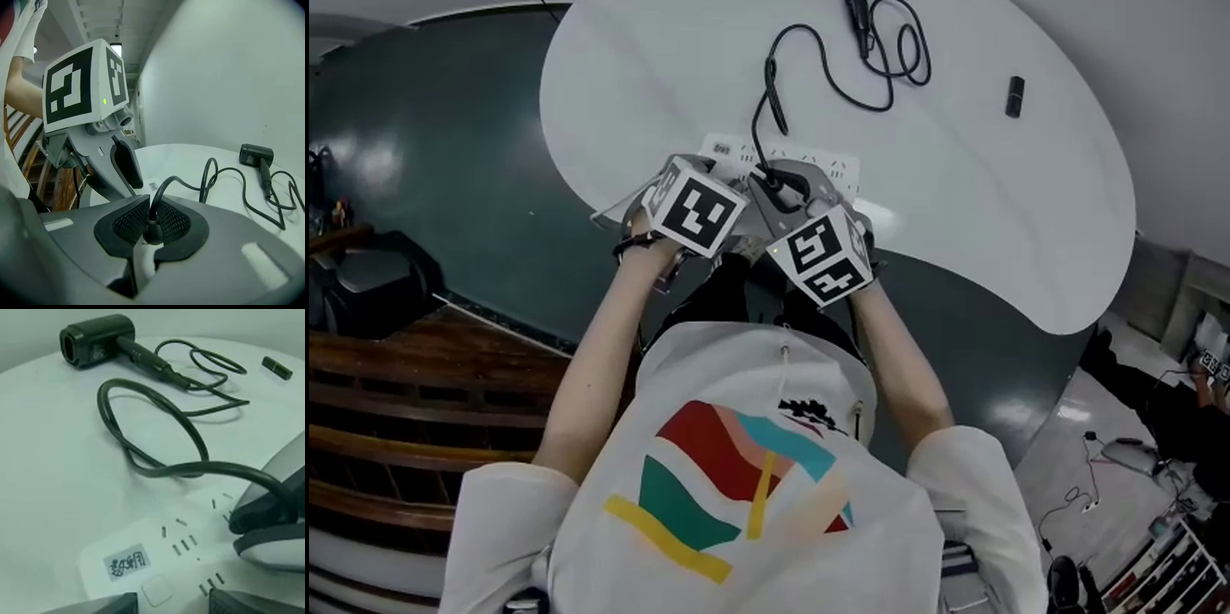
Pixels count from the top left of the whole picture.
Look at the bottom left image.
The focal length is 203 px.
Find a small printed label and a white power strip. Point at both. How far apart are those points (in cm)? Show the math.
Small printed label: pixel (126, 566), depth ≈ 11.8 cm
White power strip: pixel (153, 560), depth ≈ 12.1 cm
Gap in the image plane ≈ 1.6 cm
Depth gap = 12.1 − 11.8 = 0.3 cm
Total distance = √(gap in the image plane² + depth gap²) = √(1.6² + 0.3²) = 1.6 cm
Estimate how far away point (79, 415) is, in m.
0.229
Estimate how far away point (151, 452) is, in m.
0.206
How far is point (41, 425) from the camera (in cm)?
21.4
